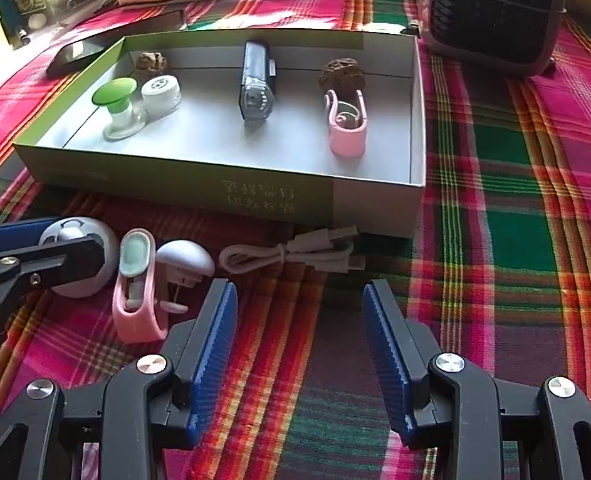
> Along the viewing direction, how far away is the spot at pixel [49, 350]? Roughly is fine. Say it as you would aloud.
One hundred fifty-two millimetres
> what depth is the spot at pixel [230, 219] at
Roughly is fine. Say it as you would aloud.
One hundred ninety-three millimetres
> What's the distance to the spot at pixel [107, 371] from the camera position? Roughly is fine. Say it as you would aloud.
One hundred forty-seven millimetres
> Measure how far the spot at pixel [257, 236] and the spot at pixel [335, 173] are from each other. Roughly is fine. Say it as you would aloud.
Fifty-six millimetres
